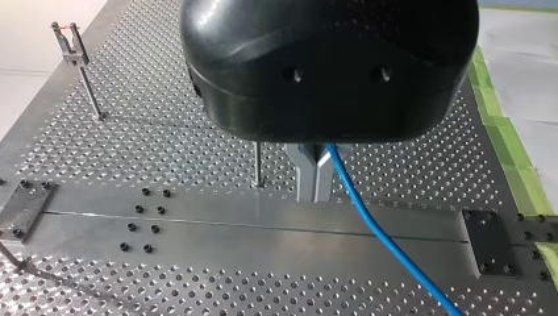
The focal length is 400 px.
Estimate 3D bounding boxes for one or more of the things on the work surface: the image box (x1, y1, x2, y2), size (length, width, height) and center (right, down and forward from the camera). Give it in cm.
1. thin metal rod: [253, 142, 263, 187], [3.6, 1.2, 5.0], [-3.0, 1.1, 58.1] cm

